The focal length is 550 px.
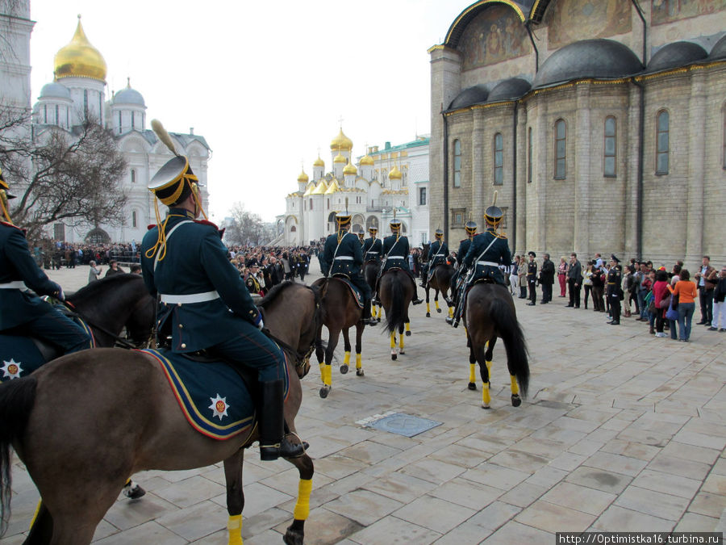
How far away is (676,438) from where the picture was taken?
19.4 ft

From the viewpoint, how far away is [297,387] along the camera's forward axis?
12.7ft

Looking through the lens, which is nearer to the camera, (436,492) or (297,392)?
(297,392)

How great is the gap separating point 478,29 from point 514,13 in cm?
243

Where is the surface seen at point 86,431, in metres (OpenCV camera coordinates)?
(-1.35, 0.78, 2.67)

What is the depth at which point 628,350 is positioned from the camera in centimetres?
1088

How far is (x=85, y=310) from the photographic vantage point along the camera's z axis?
564cm

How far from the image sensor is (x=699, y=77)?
23078mm

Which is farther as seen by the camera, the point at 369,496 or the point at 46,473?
the point at 369,496

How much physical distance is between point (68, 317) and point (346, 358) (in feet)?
15.8

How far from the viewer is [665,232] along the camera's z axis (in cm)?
2466

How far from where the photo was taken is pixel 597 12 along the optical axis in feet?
88.4

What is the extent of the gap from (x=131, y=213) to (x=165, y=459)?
218ft

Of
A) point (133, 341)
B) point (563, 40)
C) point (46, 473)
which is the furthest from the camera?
point (563, 40)

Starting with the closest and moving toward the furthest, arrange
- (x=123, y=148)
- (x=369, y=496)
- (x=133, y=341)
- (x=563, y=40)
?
(x=369, y=496) < (x=133, y=341) < (x=563, y=40) < (x=123, y=148)

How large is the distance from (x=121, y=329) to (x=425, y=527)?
12.7 ft

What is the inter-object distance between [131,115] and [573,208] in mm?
59329

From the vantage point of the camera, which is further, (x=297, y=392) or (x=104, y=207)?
(x=104, y=207)

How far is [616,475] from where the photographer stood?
498 centimetres

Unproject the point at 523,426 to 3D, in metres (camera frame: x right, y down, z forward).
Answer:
(1.87, 1.80, 6.38)

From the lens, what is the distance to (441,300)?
2047 cm

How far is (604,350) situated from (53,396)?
410 inches

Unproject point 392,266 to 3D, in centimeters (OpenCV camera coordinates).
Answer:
(64, -14, 1192)
